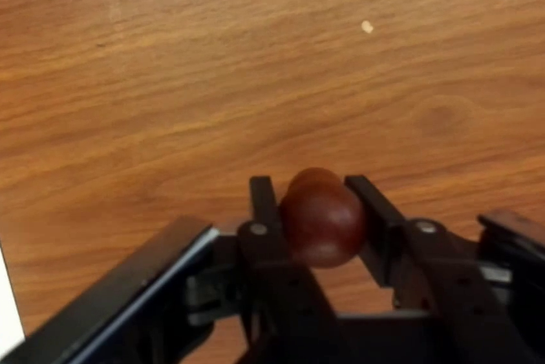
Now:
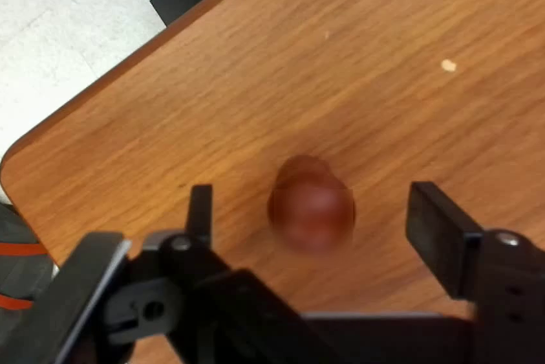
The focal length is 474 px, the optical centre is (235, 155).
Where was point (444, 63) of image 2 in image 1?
[364, 23]
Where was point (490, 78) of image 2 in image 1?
[396, 50]
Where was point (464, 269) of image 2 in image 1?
on the gripper
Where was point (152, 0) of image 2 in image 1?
out of view
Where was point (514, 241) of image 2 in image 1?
on the gripper
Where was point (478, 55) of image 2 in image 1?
[394, 27]
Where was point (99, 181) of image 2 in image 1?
[25, 12]
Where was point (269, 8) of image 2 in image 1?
out of view
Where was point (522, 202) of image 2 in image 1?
[384, 167]
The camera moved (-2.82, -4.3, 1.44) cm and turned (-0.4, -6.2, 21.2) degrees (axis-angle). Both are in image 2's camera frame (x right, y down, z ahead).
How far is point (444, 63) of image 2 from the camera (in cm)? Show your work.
Same point in image 1: (364, 23)
Lens distortion: small
Without the rotation = (364, 23) rotated by (0.4, 6.2, -21.2) degrees = (360, -33)
Parallax in y = -33 − 63 = -96 px
Pixels from centre = -33 − 155 = -188 px
Depth = (focal length × move down − pixels from centre × move ahead) / parallax = (474 × (-4.3) − (-188) × 1.44) / (-96) = (-2038.2 − (-270.72)) / (-96) = -1767.48 / (-96) = 18.4 cm
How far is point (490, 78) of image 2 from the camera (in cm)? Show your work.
Same point in image 1: (396, 50)
Lens distortion: small
Without the rotation = (396, 50) rotated by (0.4, 6.2, -21.2) degrees = (402, -20)
Parallax in y = -20 − 78 = -98 px
Pixels from centre = -20 − 155 = -175 px
Depth = (focal length × move down − pixels from centre × move ahead) / parallax = (474 × (-4.3) − (-175) × 1.44) / (-98) = (-2038.2 − (-252)) / (-98) = -1786.2 / (-98) = 18.2 cm
